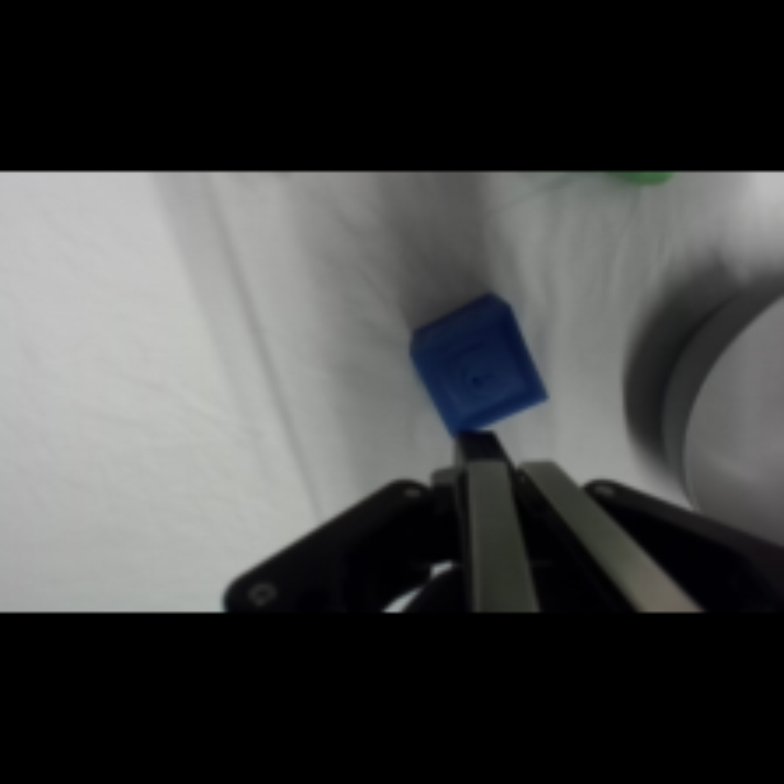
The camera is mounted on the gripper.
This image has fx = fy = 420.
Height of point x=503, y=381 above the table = 5cm
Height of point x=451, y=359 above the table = 5cm
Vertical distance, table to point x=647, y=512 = 18cm
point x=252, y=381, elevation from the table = 0cm
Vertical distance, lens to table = 27cm
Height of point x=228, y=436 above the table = 0cm
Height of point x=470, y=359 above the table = 5cm
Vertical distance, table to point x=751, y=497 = 2cm
